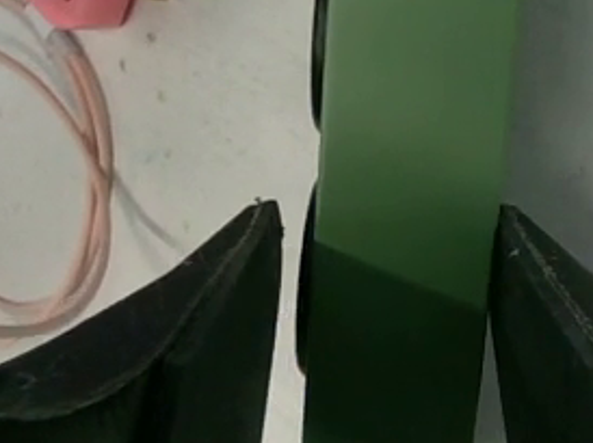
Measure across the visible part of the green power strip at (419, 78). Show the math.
Actual span ~ 2.7 cm
Opposite edges: (325, 70), (511, 86)
Apparent span = sqrt((511 - 325)**2 + (86 - 70)**2) = 187 px
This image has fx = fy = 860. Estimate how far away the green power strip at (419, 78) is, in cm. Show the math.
Depth = focal length * actual span / apparent span = 860 * 2.7 / 187 = 12.4 cm
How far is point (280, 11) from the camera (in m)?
0.203
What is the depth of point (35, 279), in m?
0.279
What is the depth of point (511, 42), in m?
0.124
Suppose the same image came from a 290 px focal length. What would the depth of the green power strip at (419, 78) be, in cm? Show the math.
Depth = focal length * actual span / apparent span = 290 * 2.7 / 187 = 4.2 cm
